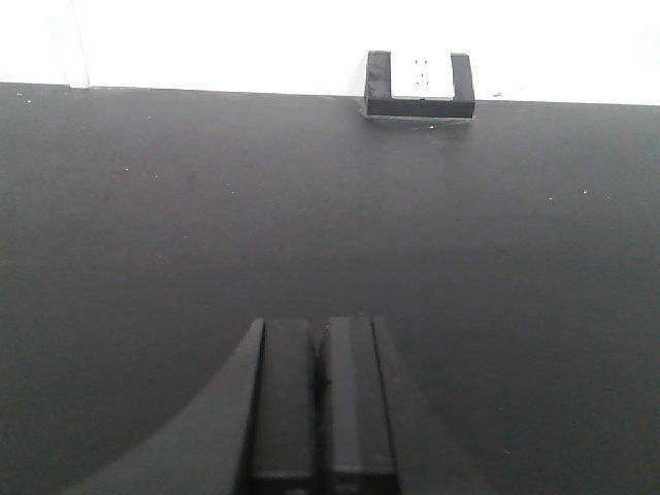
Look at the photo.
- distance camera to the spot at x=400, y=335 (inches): 12.9
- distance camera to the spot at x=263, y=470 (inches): 3.0
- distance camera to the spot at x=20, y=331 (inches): 12.7
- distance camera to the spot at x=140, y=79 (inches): 30.8
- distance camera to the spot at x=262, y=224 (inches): 17.8
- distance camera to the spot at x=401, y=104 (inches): 27.7
